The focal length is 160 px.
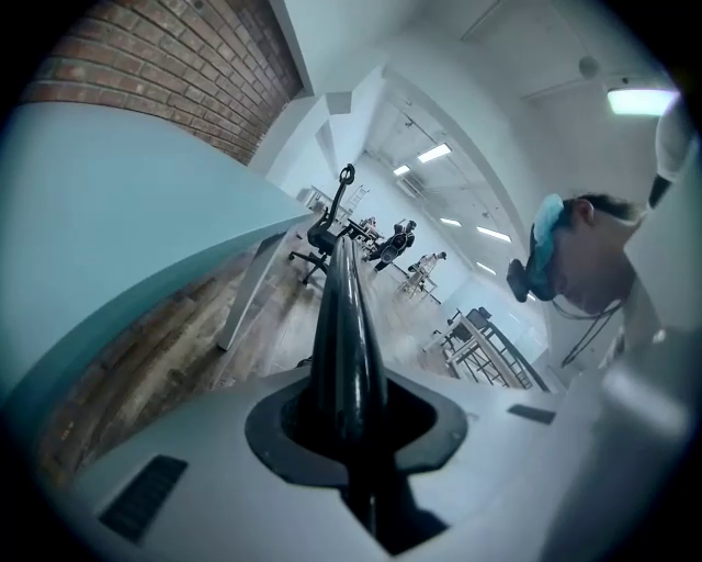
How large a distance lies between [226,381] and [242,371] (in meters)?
0.10

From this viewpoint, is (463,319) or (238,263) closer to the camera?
(238,263)

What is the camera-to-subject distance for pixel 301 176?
2.54 m

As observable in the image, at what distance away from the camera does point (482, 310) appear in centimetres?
323.1

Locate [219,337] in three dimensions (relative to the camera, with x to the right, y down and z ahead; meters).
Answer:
(-0.667, 0.298, 0.693)

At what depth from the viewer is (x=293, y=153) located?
4.308 feet

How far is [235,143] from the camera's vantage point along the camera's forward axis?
82.4cm

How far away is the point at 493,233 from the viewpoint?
3.66 metres

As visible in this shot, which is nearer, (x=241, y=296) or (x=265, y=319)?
(x=241, y=296)

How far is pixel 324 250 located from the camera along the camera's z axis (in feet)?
5.45

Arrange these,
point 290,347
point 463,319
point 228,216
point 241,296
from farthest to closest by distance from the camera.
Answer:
1. point 463,319
2. point 290,347
3. point 241,296
4. point 228,216

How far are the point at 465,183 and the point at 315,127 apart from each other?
432.1cm

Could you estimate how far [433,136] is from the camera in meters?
2.67

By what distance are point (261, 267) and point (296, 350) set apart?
0.68 metres

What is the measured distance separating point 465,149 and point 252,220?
2.26m

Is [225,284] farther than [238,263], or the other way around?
[238,263]

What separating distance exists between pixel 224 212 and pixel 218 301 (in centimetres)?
96.8

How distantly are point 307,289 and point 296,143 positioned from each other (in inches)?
55.10

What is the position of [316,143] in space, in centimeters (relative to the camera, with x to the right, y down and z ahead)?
(-51.4, -206.4, 206.5)

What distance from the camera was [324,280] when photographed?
1.98 meters

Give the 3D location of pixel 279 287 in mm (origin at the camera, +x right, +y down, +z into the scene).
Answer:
(-602, 65, 1333)

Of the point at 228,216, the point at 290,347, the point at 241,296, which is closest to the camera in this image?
the point at 228,216

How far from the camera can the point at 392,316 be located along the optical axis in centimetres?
264.7
